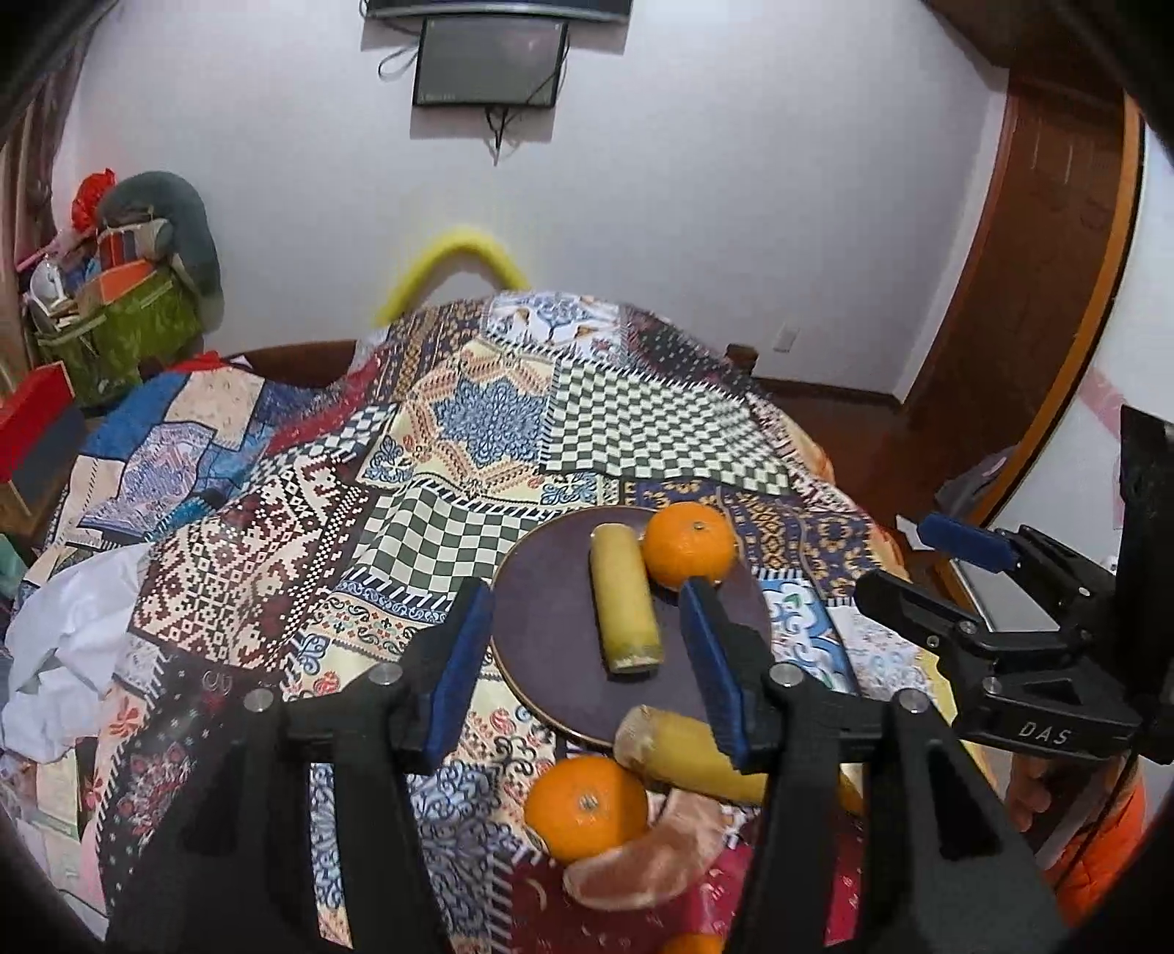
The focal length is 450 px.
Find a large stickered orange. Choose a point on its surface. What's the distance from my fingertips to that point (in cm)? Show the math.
Where the fingertips would meet: at (588, 591), depth ≈ 13.1 cm
Large stickered orange: at (690, 538), depth ≈ 29.3 cm
Ahead = object depth - fingertip depth = 29.3 - 13.1 = 16.2 cm
Right of the fingertips ≈ 6.8 cm
Down from the fingertips ≈ 0.8 cm
Straight-line distance = sqrt(ahead^2 + right^2 + down^2) = sqrt(16.2^2 + 6.8^2 + 0.8^2) = 17.6 cm
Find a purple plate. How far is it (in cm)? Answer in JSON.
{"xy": [548, 650], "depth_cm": 26.8}
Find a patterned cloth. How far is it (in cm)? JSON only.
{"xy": [478, 422], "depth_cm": 45.6}
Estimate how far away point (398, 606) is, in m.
0.27
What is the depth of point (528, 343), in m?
0.55
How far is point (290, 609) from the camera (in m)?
0.24
